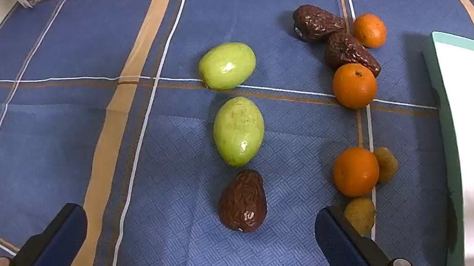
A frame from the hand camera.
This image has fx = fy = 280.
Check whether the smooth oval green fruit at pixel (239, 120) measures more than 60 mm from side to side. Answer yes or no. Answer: No.
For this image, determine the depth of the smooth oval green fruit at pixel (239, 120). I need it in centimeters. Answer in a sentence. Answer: Relative to the camera, the smooth oval green fruit at pixel (239, 120) sits at a depth of 19.0 cm.
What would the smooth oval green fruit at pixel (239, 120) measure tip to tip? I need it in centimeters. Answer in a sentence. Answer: The real-world length of the smooth oval green fruit at pixel (239, 120) comes to approximately 5.1 cm.
